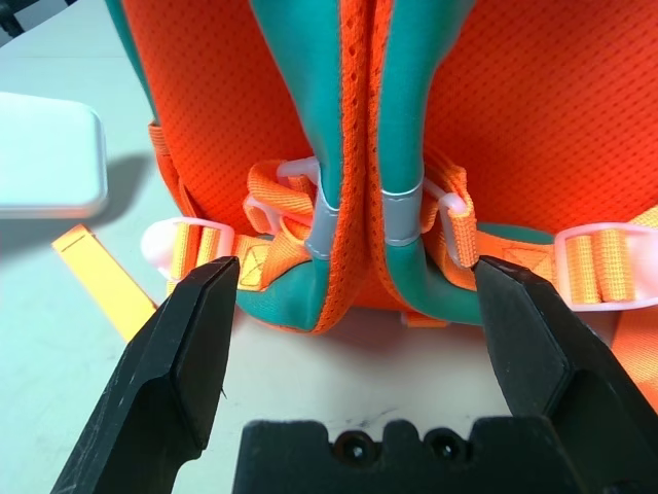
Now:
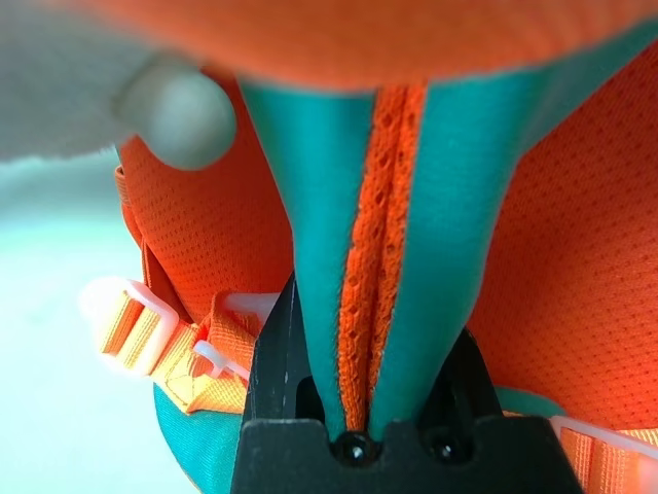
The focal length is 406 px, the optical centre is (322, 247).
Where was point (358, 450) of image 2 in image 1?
on the gripper
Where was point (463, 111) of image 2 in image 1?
out of view
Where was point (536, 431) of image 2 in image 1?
on the gripper
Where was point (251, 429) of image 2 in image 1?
on the gripper
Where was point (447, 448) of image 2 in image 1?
on the gripper
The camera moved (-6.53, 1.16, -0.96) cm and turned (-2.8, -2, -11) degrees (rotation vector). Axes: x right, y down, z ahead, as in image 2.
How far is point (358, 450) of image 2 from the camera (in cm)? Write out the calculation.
Same point in image 1: it moves with the camera, so can't triangulate
Estimated depth ≈ 6.4 cm
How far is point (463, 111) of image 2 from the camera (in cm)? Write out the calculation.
Same point in image 1: out of view, so can't triangulate
Estimated depth ≈ 5.1 cm
